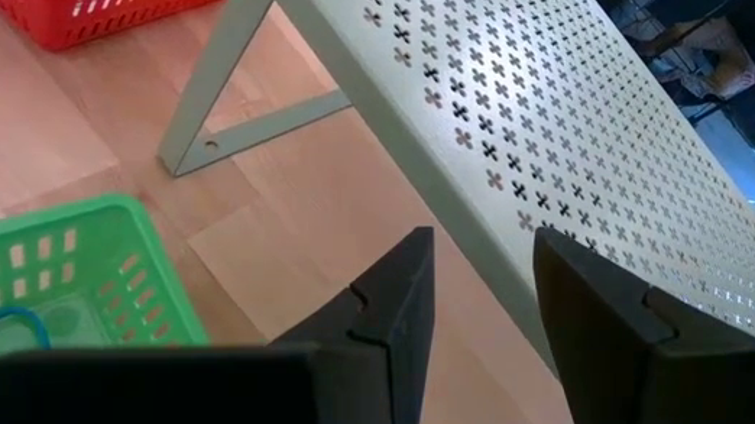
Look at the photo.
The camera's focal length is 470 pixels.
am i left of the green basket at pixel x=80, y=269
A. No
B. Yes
A

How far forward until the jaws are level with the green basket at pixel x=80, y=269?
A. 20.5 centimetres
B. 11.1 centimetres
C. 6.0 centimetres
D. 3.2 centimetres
C

